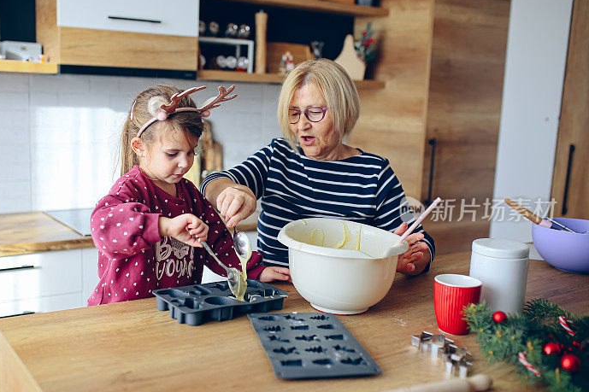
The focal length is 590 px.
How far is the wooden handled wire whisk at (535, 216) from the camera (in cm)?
160.4
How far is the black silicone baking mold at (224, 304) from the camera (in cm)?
127.9
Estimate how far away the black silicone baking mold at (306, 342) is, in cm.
107.9
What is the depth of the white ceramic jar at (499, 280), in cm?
127.4
